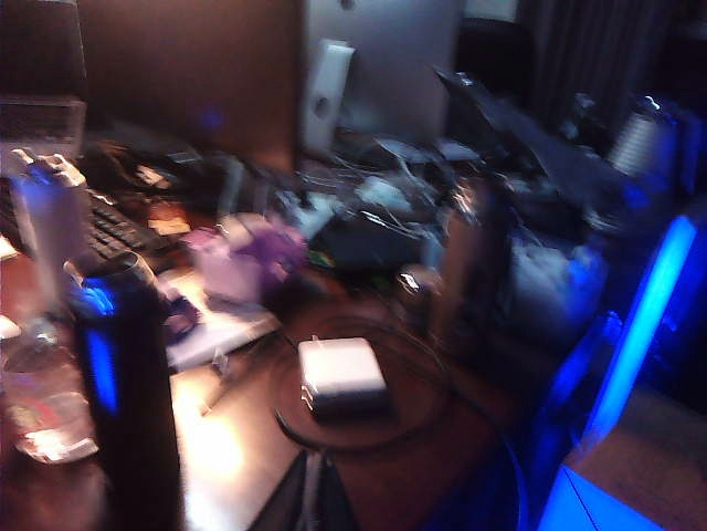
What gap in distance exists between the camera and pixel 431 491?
43.2cm

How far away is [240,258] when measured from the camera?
64.3 cm

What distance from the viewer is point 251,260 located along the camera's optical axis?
2.099ft

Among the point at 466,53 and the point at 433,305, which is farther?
the point at 466,53

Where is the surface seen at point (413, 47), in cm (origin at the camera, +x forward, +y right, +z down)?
(122.3, 13.0, -52.5)

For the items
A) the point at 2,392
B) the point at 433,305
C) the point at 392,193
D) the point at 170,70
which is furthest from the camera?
the point at 392,193

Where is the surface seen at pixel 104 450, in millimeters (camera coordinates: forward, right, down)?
(389, -197, 144)

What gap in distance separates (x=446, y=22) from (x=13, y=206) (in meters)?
0.95

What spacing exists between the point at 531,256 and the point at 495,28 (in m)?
1.52

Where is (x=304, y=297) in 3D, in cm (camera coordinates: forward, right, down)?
(71.8, -8.0, 4.7)

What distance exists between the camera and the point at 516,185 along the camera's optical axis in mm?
939

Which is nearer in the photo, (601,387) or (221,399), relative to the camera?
(221,399)

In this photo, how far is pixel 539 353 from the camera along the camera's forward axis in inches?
24.76

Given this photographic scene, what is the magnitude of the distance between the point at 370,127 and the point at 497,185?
901 millimetres

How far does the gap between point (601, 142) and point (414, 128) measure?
0.45 metres

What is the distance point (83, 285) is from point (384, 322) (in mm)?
404

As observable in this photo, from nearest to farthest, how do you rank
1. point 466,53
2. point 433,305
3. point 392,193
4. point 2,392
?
1. point 2,392
2. point 433,305
3. point 392,193
4. point 466,53

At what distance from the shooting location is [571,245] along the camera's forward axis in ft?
2.47

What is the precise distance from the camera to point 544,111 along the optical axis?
274.0cm

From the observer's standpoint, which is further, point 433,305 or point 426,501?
point 433,305

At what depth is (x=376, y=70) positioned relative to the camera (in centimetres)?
132.2

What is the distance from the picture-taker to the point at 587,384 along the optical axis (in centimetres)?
68.5

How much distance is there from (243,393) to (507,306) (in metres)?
0.35
